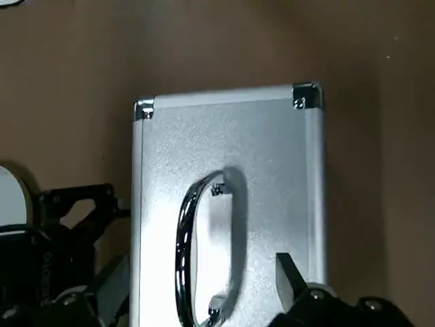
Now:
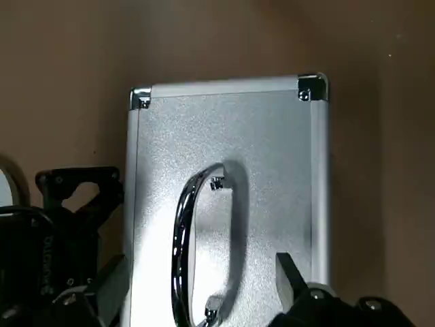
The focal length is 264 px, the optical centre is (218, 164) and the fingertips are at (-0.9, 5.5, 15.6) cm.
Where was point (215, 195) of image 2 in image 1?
[215, 200]
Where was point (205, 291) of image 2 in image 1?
[208, 292]
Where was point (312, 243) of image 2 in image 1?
[309, 244]
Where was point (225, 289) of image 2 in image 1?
[227, 289]
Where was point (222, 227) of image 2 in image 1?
[223, 230]
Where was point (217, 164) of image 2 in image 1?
[217, 171]
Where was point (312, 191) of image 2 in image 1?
[308, 195]
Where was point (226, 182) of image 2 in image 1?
[226, 188]
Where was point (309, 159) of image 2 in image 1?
[305, 164]
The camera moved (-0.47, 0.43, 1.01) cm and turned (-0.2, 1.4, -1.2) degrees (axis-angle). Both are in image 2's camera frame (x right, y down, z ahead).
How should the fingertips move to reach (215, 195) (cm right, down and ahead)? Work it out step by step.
Same point in image 1: (215, 200)
Lens distortion: small
Without the rotation = (215, 200) rotated by (0.2, -1.4, 1.2) degrees = (208, 199)
Shift in x = 208 − 215 = -7 px, too small to triangulate
Depth ≈ 19.2 cm
Right of the camera = (x − centre x) × depth ÷ focal length = (215 − 218) × 19.2 ÷ 264 = -0.2 cm
Down from the camera = (y − centre y) × depth ÷ focal length = (195 − 164) × 19.2 ÷ 264 = 2.3 cm
From the fingertips = (right, down, depth) − fingertips = (-0.2, 2.3, 19.2) − (-0.9, 5.5, 15.6) = (0.7, -3.2, 3.6) cm
Is that point where the fingertips would close? no
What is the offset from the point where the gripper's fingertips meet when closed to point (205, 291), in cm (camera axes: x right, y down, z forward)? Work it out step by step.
Same point in image 1: (208, 292)
Lens distortion: small
Without the rotation = (208, 292) rotated by (0.2, -1.4, 1.2) degrees = (199, 291)
Shift in x = 199 − 205 = -6 px, too small to triangulate
Depth ≈ 18.8 cm
Right of the camera = (x − centre x) × depth ÷ focal length = (205 − 218) × 18.8 ÷ 264 = -0.9 cm
Down from the camera = (y − centre y) × depth ÷ focal length = (291 − 164) × 18.8 ÷ 264 = 9.0 cm
From the fingertips = (right, down, depth) − fingertips = (-0.9, 9.0, 18.8) − (-0.9, 5.5, 15.6) = (0.0, 3.5, 3.2) cm
Is that point where the fingertips would close? no
